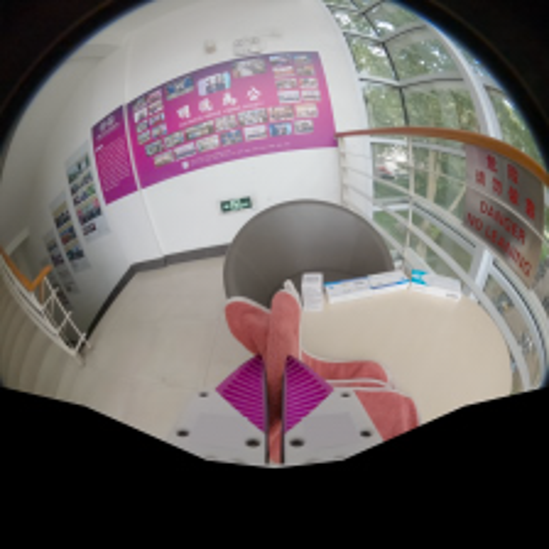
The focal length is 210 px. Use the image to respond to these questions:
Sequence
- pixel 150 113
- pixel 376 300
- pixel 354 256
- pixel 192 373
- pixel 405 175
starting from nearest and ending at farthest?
pixel 376 300 → pixel 354 256 → pixel 192 373 → pixel 150 113 → pixel 405 175

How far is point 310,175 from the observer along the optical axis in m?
1.999

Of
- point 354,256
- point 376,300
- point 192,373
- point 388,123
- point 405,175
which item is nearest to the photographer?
point 376,300

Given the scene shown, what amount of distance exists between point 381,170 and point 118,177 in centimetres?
307.6

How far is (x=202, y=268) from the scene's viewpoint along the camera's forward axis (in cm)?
231.4

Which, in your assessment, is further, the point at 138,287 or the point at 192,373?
the point at 138,287

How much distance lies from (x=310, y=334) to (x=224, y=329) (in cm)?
120.6

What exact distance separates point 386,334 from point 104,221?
10.393ft

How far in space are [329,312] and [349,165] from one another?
1957mm

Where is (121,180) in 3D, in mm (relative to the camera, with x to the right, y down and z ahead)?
(-1823, -1111, 1859)

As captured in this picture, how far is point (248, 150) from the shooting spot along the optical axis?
185.1 cm

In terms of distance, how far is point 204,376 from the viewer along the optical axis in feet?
3.880

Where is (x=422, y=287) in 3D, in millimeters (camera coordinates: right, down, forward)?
(370, 36, 443)

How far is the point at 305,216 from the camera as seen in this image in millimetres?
1059

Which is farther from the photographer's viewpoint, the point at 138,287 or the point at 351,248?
the point at 138,287

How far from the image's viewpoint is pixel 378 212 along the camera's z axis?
2.296 m

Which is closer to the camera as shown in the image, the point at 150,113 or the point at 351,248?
the point at 351,248

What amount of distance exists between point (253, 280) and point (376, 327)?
25.64 inches

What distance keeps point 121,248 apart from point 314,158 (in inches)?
104.71

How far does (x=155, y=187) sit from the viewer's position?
1.995 meters

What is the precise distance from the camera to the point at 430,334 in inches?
13.59

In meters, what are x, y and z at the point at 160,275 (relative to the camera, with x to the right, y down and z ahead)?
(-1.387, 0.024, 2.347)

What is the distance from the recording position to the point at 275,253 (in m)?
1.053
